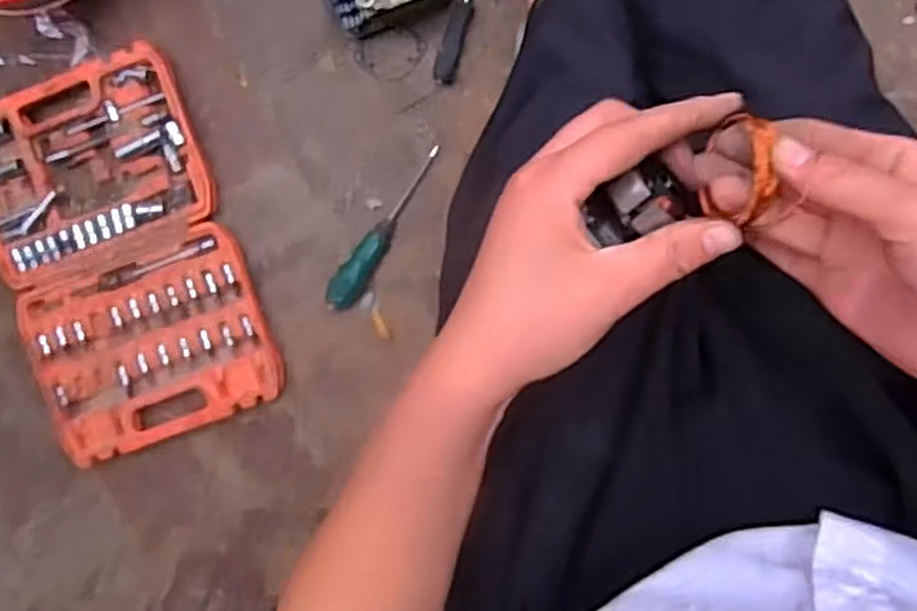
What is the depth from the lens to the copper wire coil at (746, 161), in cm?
31.4
